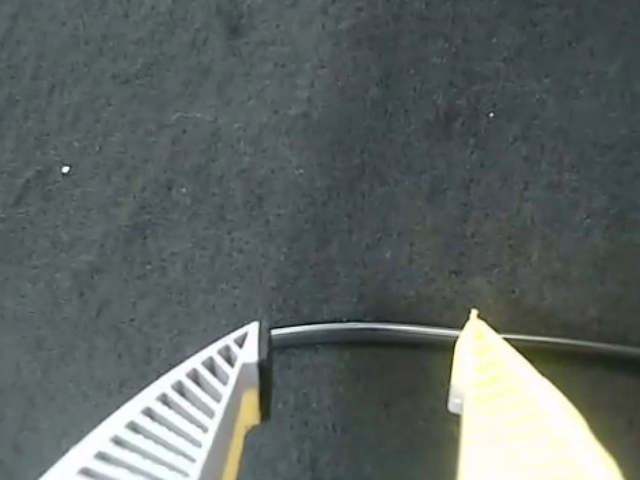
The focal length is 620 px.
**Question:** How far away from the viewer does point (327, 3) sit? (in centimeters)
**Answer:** 19.9 centimeters.

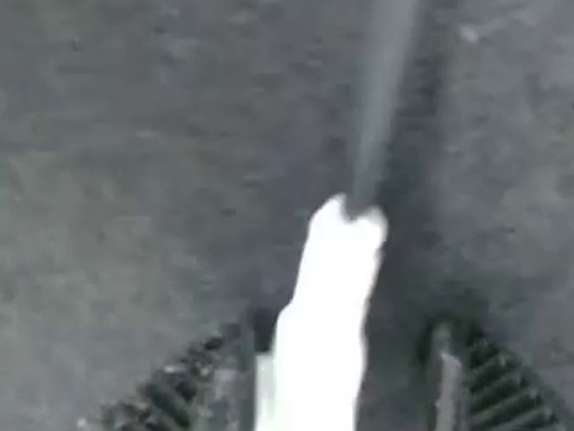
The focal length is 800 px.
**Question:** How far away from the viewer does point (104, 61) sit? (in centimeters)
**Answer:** 9.9 centimeters.

